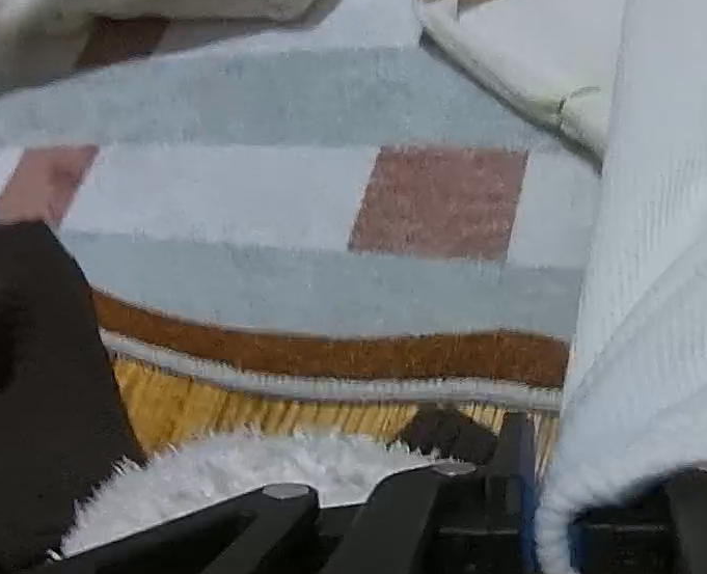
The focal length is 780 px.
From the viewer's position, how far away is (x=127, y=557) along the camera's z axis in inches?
3.34

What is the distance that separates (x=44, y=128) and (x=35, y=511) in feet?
0.846

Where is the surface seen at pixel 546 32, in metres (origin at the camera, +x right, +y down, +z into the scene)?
(0.090, -0.123, 0.352)

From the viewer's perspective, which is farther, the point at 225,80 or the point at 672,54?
the point at 225,80

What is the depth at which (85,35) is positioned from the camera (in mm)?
491

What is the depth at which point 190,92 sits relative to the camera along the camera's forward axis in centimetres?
42.3

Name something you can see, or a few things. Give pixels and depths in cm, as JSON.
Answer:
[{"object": "checked blanket", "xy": [278, 153], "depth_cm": 37.7}]

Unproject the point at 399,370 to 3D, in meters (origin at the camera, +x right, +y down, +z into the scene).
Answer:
(0.017, 0.032, 0.298)

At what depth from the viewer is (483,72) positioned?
35.2 cm

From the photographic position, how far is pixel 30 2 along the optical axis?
0.424 metres

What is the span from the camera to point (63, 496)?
29.8 centimetres

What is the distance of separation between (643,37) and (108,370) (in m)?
0.269

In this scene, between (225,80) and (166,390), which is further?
(225,80)

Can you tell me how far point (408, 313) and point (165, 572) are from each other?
0.228 m

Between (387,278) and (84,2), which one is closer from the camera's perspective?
(387,278)

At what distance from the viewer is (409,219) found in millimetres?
332

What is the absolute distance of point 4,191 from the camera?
1.449 ft

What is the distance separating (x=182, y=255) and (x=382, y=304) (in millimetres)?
109
